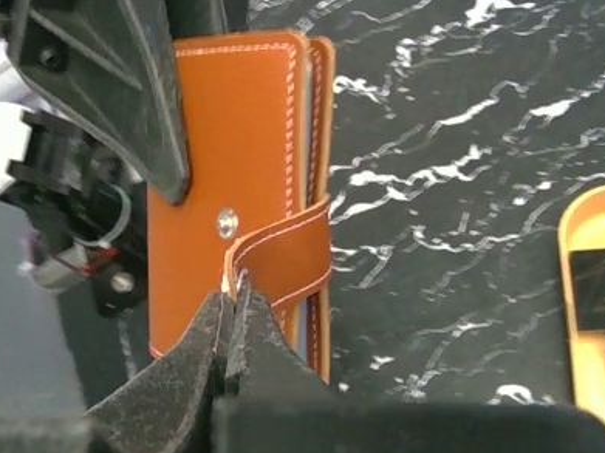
<question>Kindly provide the distance between the brown leather card holder seen at x=232, y=158 and the snap button seen at x=228, y=220.</question>
<answer>Approximately 1.8 cm</answer>
<question>Not the pixel distance, the real one: how far is the bench seen at x=480, y=50 from point x=540, y=68?</question>
<answer>Approximately 5.6 cm</answer>
<question>What's the depth to the brown leather card holder seen at x=232, y=158?</question>
<answer>Approximately 18.8 cm</answer>
<question>depth from camera for the bench seen at x=480, y=50</question>
<answer>Approximately 59.6 cm</answer>
<question>How far away from the viewer does the snap button seen at x=228, y=220 sit?</question>
<answer>Approximately 19.1 cm</answer>
